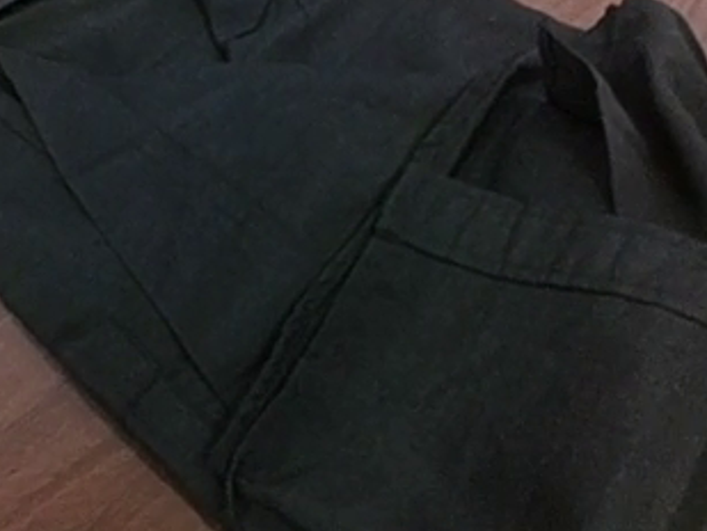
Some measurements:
Q: How far into the scene is point (x=197, y=394), counting from the camera?
A: 25 centimeters
Q: how far away is point (x=88, y=193) from point (x=197, y=394)
A: 10 centimeters
Q: I want to know how far point (x=488, y=243) is from the camera.
A: 25 centimeters
Q: Range to point (x=115, y=227)?
A: 29 centimeters
Q: what is distance of point (x=454, y=282) to the camera
A: 25 centimeters
Q: What is the depth value of point (x=88, y=193)?
A: 30 centimeters
Q: distance from camera to point (x=232, y=516)?
A: 22 centimeters
